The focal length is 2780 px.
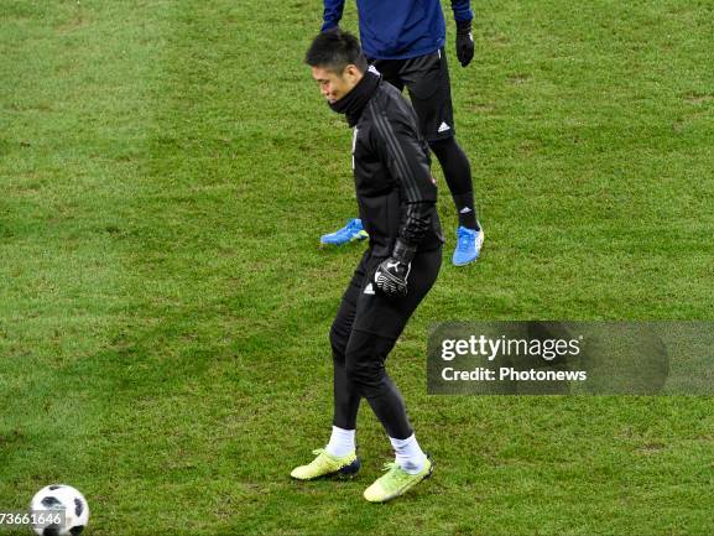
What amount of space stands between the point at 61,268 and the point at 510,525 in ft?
23.2

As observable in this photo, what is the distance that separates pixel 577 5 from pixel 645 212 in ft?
23.7

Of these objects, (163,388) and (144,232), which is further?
(144,232)

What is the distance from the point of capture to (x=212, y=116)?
26610mm

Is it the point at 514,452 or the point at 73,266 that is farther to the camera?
the point at 73,266

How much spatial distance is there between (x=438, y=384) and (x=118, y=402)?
2.20 metres

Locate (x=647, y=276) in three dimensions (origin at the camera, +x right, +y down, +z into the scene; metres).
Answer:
(2.23, 0.07, 21.30)

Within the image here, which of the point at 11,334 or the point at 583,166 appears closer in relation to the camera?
the point at 11,334

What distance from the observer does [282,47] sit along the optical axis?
95.2 feet

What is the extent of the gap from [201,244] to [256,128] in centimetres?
359

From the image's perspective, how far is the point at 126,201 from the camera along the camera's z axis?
24.1 m

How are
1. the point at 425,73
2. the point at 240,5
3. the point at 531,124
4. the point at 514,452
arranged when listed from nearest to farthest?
the point at 514,452 → the point at 425,73 → the point at 531,124 → the point at 240,5

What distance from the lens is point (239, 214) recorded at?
77.6 feet

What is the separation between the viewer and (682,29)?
28904mm

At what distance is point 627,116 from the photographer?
2590cm

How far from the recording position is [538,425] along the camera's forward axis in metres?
18.1

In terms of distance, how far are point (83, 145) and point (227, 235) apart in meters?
3.21

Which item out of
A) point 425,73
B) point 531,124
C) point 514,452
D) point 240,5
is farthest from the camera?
point 240,5

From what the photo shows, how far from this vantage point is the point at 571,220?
23.0 m

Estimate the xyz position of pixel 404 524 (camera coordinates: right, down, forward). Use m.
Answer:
(0.28, 1.50, 16.27)

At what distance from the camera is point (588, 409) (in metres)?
18.4

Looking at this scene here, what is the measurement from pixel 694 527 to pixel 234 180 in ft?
31.3

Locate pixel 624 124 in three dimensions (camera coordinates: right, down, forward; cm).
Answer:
(247, -133, 2567)
